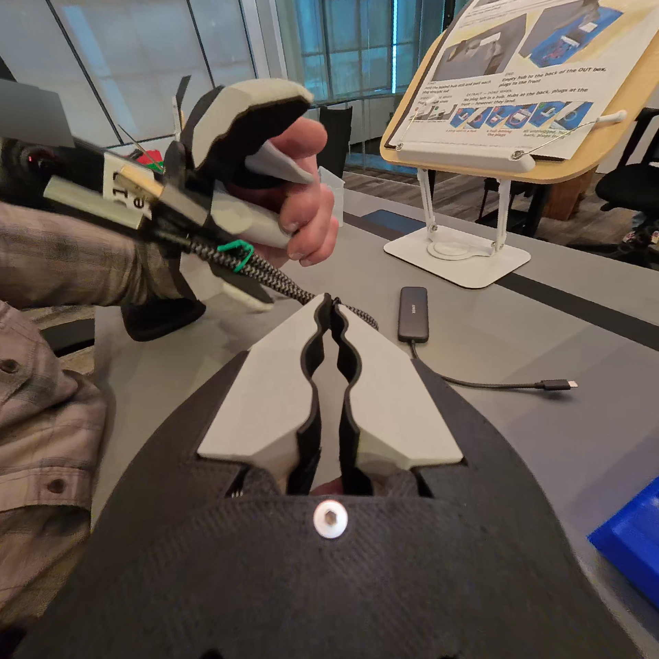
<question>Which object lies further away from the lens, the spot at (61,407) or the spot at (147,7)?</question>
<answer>The spot at (147,7), I'd say.</answer>
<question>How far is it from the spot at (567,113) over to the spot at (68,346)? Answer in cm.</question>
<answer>I get 81.8 centimetres.</answer>
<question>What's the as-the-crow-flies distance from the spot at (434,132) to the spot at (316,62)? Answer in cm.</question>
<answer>Around 599.1 centimetres.</answer>
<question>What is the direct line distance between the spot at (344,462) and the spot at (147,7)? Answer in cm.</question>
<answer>I'd say 576.7 centimetres.</answer>
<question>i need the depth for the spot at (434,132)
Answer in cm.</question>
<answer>43.3 centimetres.</answer>
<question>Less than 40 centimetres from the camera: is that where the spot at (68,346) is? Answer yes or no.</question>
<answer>No.</answer>
